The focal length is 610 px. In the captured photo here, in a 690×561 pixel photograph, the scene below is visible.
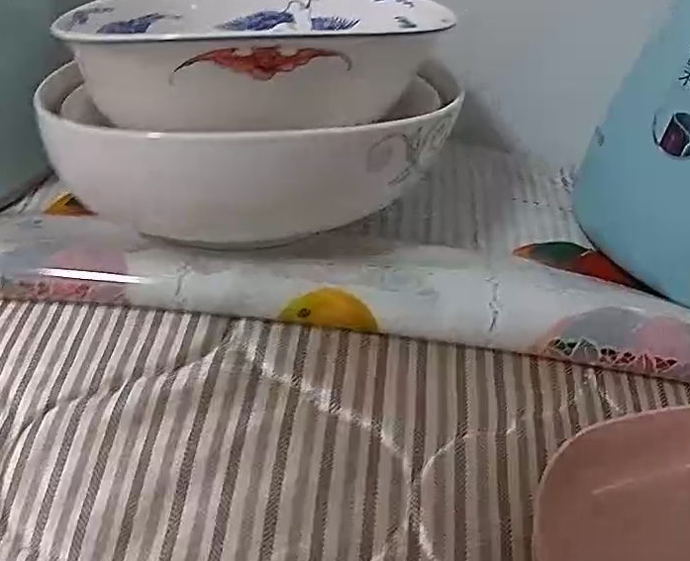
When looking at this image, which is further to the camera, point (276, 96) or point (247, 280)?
point (247, 280)

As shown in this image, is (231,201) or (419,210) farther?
(419,210)

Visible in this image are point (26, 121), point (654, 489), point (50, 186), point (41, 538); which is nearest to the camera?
point (41, 538)

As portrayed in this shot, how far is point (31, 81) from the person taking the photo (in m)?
0.290

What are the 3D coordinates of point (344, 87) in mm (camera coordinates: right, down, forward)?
(-2, -74, 223)

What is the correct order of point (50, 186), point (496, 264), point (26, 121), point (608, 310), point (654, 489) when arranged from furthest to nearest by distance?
point (50, 186) → point (26, 121) → point (496, 264) → point (608, 310) → point (654, 489)

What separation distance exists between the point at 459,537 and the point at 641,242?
0.180 metres

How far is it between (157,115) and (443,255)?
136 millimetres

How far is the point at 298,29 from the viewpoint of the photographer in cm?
34.1

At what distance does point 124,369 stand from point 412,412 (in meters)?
0.114

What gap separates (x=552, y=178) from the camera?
378mm

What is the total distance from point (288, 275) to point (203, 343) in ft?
0.142

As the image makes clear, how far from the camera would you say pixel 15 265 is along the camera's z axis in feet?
0.800

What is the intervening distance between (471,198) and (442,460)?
180mm

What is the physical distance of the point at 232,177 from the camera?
210 mm

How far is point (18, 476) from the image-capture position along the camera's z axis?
0.624 feet

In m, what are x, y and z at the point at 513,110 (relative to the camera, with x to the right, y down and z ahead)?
(0.106, -0.119, 0.388)

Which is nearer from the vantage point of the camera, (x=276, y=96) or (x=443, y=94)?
(x=276, y=96)

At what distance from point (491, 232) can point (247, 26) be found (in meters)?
0.186

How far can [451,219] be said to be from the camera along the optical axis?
32.4 centimetres

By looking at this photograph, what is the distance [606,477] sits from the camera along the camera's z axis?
0.195 m

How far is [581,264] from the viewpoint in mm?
308

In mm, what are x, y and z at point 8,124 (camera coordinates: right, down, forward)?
(-181, -97, 288)
